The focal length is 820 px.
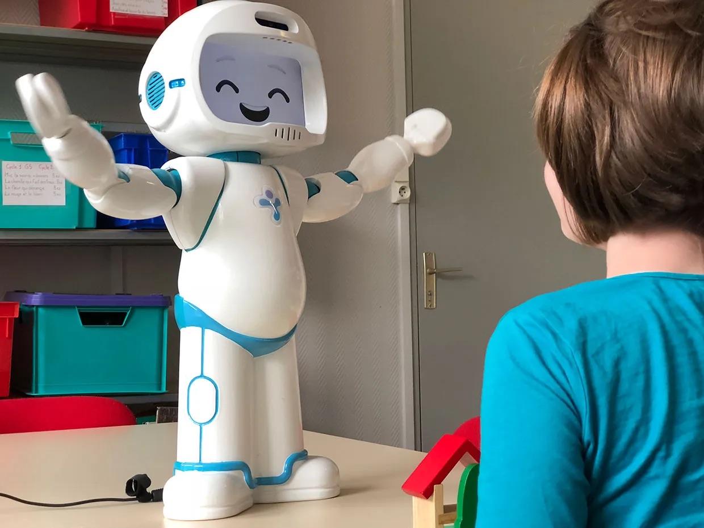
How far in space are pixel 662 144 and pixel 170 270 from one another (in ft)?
6.93

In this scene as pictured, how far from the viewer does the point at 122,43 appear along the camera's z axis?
2.09 meters

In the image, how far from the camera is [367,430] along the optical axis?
2689 millimetres

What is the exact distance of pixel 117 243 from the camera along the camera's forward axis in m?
2.22

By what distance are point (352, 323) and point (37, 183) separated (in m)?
1.09

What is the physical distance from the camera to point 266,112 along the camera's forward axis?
3.07ft

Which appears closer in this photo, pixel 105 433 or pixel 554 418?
pixel 554 418

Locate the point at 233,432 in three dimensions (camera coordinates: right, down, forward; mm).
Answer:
(-124, 177, 862)

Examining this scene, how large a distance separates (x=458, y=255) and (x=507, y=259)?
7.3 inches

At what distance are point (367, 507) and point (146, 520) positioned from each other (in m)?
0.23

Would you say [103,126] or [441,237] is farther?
[441,237]

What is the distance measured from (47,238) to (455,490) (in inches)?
56.9

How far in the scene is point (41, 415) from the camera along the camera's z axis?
1647 millimetres

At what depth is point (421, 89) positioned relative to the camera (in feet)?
8.87

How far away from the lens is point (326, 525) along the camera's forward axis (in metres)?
0.80

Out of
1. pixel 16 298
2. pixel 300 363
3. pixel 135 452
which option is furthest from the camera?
pixel 300 363

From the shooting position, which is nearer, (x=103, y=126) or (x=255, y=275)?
(x=255, y=275)

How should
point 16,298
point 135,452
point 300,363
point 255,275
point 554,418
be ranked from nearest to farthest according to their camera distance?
point 554,418 < point 255,275 < point 135,452 < point 16,298 < point 300,363

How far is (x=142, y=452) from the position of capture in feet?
4.12

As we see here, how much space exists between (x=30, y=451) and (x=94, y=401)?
44 centimetres

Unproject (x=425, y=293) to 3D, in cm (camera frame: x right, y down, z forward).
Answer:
(24, 10, 269)

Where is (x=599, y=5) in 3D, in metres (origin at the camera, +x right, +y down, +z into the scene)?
(0.17, -0.18, 0.56)

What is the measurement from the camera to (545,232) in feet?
9.30
